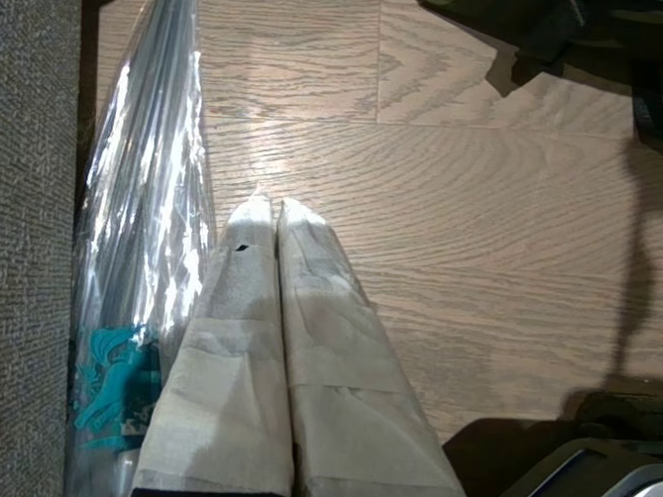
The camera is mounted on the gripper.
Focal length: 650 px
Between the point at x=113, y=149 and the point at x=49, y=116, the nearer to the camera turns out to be the point at x=49, y=116.
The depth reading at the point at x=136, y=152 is 0.55 m.
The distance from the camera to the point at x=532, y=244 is 0.64 m.
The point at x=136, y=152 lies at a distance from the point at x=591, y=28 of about 0.38 m.
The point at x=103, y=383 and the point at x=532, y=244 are 0.41 m apart.
